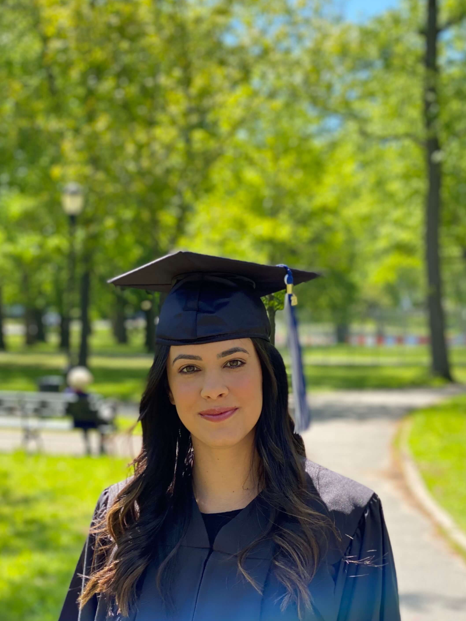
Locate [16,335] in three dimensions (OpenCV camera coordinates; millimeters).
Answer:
(-17121, 1990, 75693)

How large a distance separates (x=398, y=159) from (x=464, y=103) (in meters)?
5.58

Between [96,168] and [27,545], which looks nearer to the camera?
[27,545]

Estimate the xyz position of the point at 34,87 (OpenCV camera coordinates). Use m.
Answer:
(-4.94, -5.54, 24.05)

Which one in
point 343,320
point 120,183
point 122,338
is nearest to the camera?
point 120,183

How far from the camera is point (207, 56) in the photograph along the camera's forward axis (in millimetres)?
18588

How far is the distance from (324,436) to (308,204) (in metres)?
22.9

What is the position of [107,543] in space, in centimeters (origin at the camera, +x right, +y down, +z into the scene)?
(-32, 59, 239)

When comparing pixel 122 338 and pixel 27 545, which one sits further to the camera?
pixel 122 338

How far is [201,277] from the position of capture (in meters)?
2.43

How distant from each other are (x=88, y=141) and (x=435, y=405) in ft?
29.0

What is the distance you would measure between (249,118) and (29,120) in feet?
19.5

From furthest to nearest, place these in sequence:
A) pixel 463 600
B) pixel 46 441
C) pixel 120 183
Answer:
pixel 120 183
pixel 46 441
pixel 463 600

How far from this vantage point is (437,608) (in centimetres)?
665

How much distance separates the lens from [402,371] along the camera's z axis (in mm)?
32635

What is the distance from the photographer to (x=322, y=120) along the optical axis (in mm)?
26184

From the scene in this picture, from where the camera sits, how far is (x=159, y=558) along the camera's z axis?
2.22 m

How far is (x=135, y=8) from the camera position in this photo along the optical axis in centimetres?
1879

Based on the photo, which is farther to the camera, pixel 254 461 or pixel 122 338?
pixel 122 338

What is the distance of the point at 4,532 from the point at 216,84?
12216 millimetres

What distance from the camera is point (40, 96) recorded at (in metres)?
23.6

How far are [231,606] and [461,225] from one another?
29369mm

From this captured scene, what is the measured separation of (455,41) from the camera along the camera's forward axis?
25.6 m
